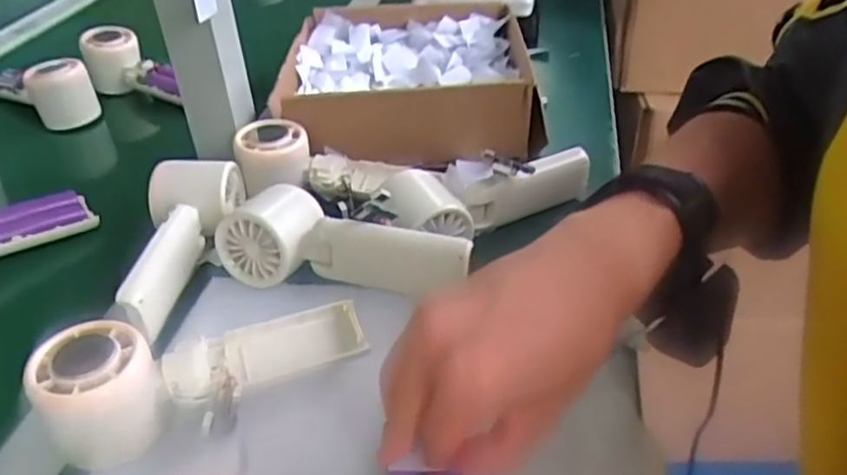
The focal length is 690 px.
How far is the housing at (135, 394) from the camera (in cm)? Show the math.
Endpoints: (23, 374), (369, 348)
Physical size ≈ 18.2 cm
Apparent size = √((369 − 23)² + (374 − 348)²) = 347 px
Distance from the camera = focal length × physical size / apparent size = 690 × 18.2 / 347 = 36.2 cm
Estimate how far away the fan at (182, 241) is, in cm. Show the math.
Endpoints: (223, 160), (150, 345)
Physical size ≈ 13.3 cm
Apparent size = √((223 − 150)² + (345 − 160)²) = 199 px
Distance from the camera = focal length × physical size / apparent size = 690 × 13.3 / 199 = 46.1 cm
